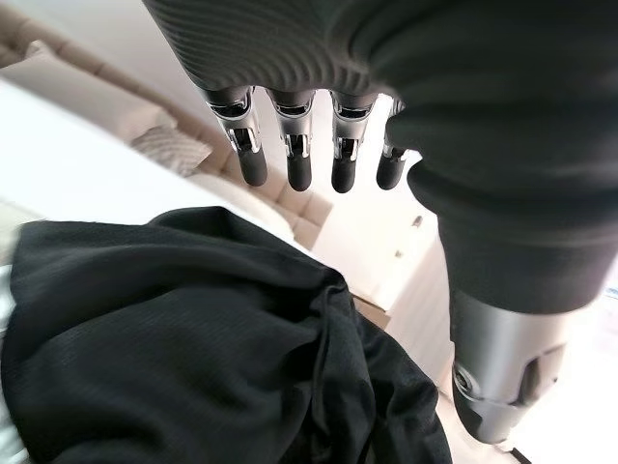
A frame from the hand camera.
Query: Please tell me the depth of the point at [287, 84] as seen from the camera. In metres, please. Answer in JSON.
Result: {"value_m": 0.080}
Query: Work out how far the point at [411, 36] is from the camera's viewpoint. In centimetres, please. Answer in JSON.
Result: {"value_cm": 4.7}
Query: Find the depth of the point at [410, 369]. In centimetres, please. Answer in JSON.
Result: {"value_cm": 22.6}
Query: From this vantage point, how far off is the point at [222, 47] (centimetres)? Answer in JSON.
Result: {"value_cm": 6.9}
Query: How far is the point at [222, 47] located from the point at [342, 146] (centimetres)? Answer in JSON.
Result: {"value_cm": 9.9}
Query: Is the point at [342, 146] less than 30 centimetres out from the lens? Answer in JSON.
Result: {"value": true}
